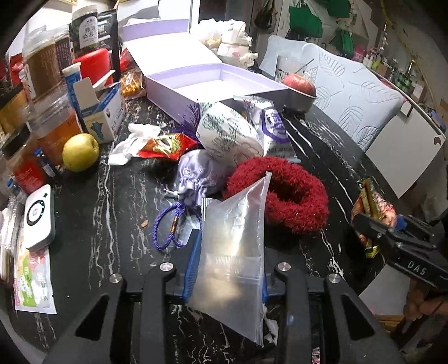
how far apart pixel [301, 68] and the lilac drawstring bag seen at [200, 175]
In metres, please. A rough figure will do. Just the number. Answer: 0.42
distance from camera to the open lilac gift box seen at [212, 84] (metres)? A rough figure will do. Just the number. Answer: 0.39
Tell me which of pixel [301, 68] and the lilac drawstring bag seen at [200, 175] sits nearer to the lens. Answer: lilac drawstring bag seen at [200, 175]
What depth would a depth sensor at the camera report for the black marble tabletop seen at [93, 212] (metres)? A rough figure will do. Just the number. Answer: 0.16
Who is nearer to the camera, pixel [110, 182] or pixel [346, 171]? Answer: pixel [110, 182]
